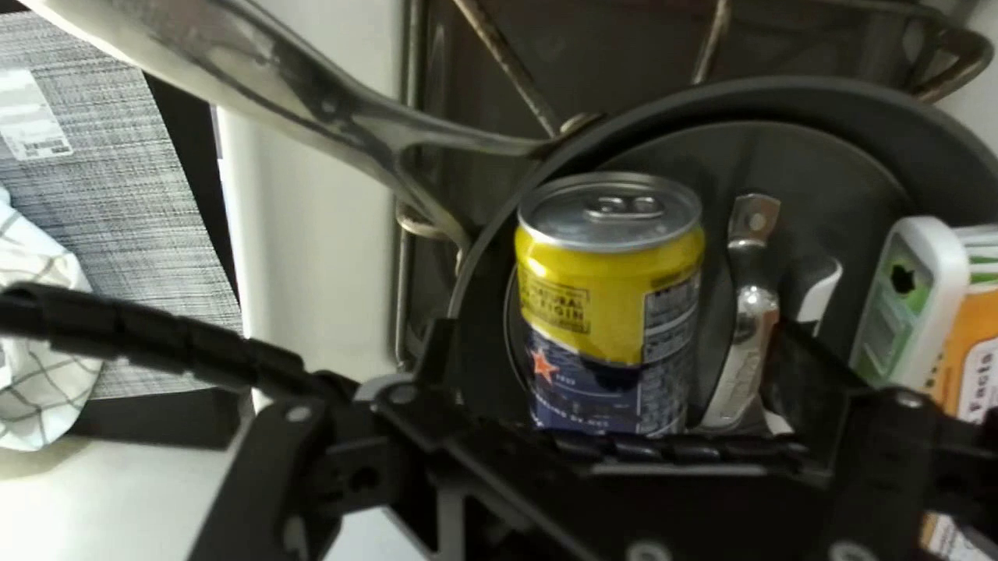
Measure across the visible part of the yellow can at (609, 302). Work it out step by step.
Actual size ≈ 5.3 cm
Endpoints: (518, 298), (697, 306)
Size in the image = √((697 - 518)² + (306 - 298)²) = 179 px
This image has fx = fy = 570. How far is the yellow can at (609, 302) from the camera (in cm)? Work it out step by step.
Depth = focal length · actual size / size in the image = 570 · 5.3 / 179 = 16.9 cm
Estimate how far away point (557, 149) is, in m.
0.17
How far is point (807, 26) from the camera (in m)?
0.23
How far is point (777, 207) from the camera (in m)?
0.20
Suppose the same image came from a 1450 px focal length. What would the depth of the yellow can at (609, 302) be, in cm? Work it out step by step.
Depth = focal length · actual size / size in the image = 1450 · 5.3 / 179 = 42.9 cm
